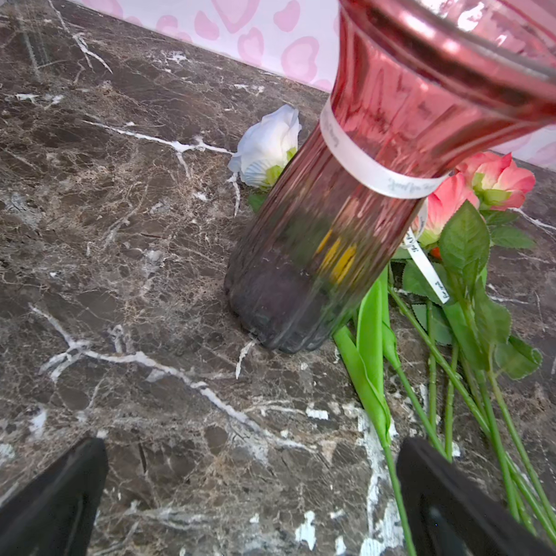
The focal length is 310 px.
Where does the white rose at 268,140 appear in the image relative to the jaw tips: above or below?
above
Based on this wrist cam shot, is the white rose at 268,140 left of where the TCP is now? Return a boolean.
false
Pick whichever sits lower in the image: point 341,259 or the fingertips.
the fingertips
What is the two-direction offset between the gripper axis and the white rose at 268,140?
right: 0.6 inches and up: 2.5 inches
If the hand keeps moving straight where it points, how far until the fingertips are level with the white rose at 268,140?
9.5 inches
